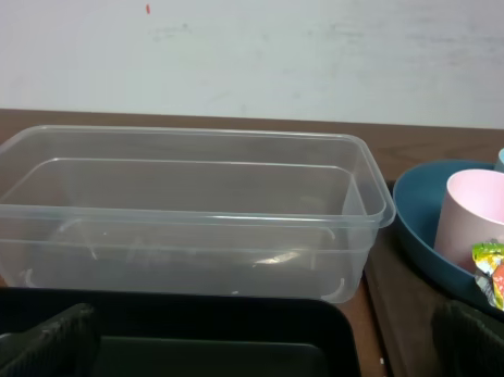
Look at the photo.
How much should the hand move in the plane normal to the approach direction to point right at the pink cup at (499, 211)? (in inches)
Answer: Right 7.6 in and down 2.7 in.
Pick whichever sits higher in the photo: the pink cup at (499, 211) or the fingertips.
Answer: The pink cup at (499, 211).
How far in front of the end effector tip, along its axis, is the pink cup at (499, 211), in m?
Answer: 0.189 m.
